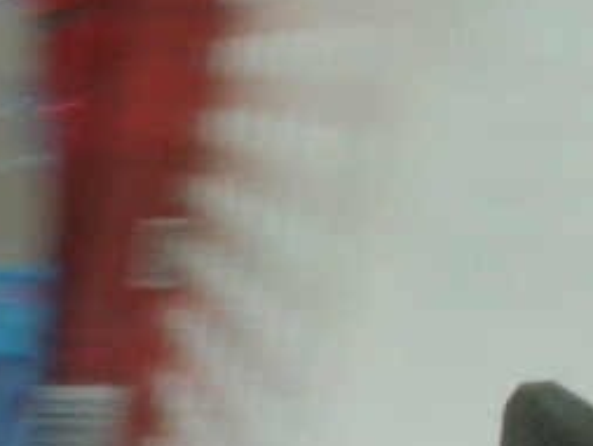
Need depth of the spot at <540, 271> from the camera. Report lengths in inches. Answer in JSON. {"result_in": 11.7}
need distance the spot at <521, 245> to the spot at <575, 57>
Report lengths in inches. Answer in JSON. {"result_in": 2.0}
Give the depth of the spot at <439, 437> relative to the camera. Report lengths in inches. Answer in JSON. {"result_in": 11.6}
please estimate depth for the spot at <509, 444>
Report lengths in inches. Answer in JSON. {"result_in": 4.8}
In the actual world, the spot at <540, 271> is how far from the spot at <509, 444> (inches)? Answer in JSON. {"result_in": 7.1}
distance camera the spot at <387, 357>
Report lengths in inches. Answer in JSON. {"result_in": 11.4}
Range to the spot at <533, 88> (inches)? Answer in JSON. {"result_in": 11.4}
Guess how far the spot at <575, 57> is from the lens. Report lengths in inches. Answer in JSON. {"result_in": 11.5}
